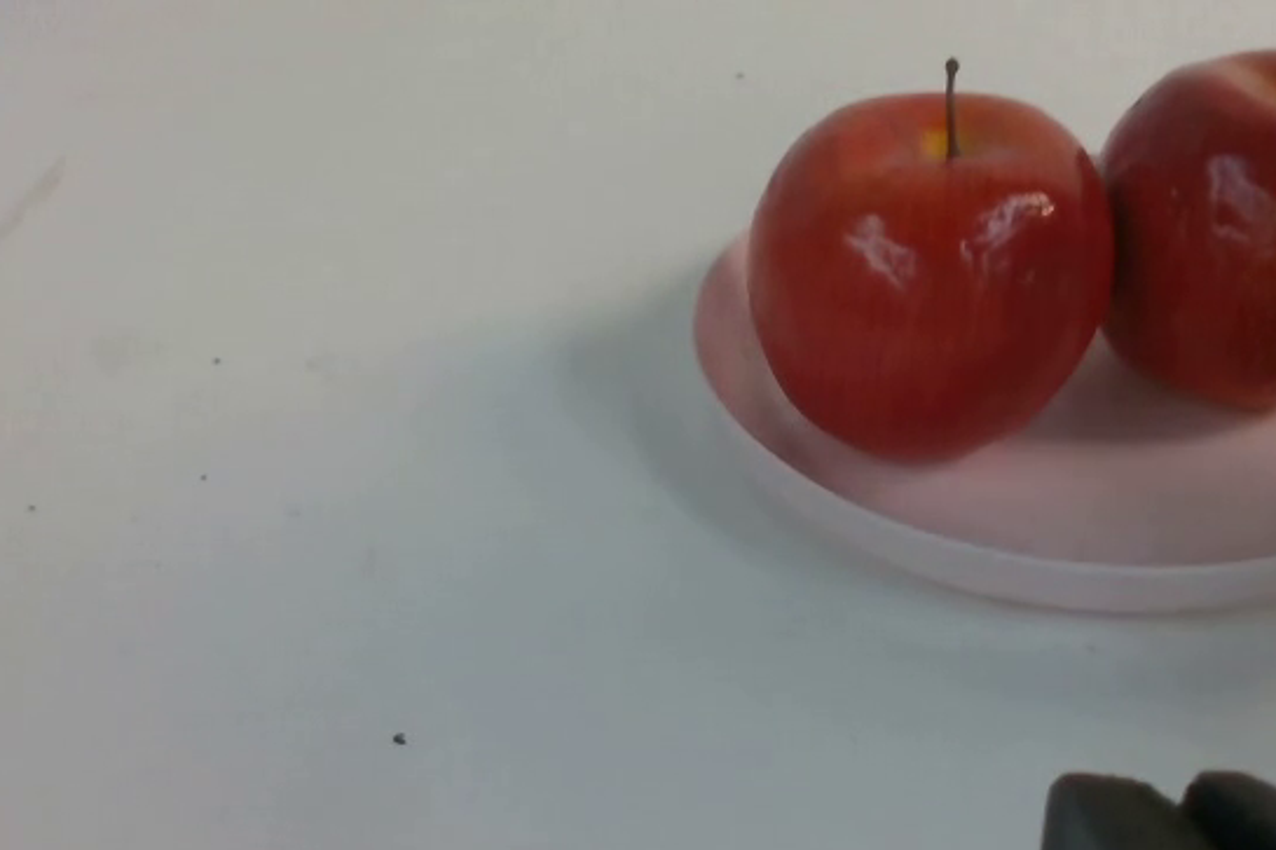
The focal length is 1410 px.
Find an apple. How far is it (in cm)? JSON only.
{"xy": [933, 232], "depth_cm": 28.8}
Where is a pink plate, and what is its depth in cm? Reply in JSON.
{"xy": [1141, 502], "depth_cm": 32.7}
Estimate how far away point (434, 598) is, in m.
0.319
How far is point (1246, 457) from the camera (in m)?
0.336
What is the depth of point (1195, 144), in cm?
30.4
